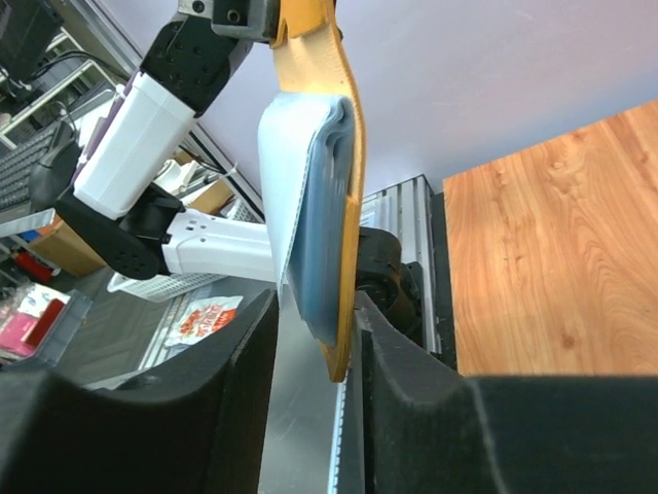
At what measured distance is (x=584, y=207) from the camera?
0.535 m

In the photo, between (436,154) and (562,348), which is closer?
(562,348)

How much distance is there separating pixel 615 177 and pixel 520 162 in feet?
0.460

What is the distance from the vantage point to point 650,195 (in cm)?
49.7

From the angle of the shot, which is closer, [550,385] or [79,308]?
[550,385]

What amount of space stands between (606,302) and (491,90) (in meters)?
0.355

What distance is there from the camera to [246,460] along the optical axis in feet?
0.363

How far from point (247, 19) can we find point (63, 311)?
11.626 feet

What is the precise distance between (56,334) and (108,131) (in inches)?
128.58

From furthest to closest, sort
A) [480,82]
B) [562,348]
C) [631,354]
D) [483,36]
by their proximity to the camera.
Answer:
[480,82] → [483,36] → [562,348] → [631,354]

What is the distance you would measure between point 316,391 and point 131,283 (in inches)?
20.54

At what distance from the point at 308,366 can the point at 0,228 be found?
492 mm

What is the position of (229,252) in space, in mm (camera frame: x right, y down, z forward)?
(-106, 6, 475)

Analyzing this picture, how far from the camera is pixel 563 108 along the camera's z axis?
0.646 m

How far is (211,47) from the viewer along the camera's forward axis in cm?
31.1

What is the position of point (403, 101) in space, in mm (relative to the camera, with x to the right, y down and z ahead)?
(115, -225, 679)

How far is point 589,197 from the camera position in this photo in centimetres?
54.2

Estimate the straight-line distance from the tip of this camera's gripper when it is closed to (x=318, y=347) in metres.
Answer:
0.486

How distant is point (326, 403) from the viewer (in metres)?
0.545

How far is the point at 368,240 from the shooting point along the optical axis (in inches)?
19.14

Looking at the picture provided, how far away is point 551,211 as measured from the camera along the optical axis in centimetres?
55.8

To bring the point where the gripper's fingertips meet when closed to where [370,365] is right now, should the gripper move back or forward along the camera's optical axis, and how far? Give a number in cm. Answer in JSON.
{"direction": "back", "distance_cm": 4.7}

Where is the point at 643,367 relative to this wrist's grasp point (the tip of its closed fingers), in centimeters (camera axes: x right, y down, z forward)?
(28.2, 8.8, 23.5)

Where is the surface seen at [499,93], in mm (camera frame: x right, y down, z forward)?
(252, -228, 648)

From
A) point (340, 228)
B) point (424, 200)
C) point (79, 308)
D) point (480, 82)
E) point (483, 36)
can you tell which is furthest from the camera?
point (79, 308)

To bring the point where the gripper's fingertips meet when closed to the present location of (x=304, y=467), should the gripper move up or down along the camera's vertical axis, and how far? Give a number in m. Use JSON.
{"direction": "down", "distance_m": 0.232}

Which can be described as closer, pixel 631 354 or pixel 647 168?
pixel 631 354
